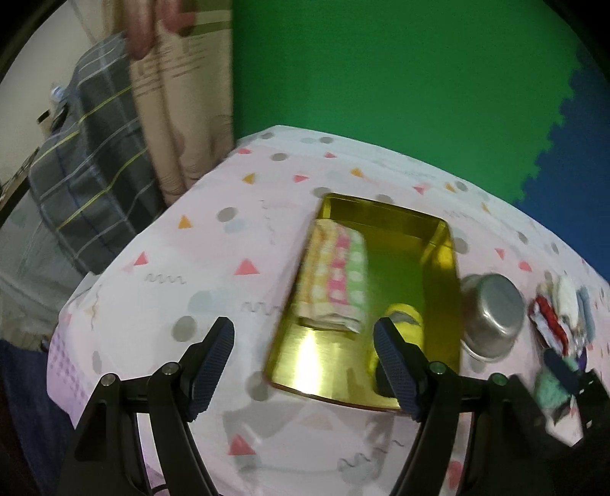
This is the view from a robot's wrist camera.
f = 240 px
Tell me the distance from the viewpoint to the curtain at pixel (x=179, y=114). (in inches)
13.5 in
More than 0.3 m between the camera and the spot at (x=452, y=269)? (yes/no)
no
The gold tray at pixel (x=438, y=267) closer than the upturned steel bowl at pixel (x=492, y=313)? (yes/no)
no
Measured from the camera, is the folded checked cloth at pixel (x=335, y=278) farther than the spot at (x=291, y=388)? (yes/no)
yes
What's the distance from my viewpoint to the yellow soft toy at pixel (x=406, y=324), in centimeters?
20.5 cm
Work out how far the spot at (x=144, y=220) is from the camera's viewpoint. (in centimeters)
62.3 cm
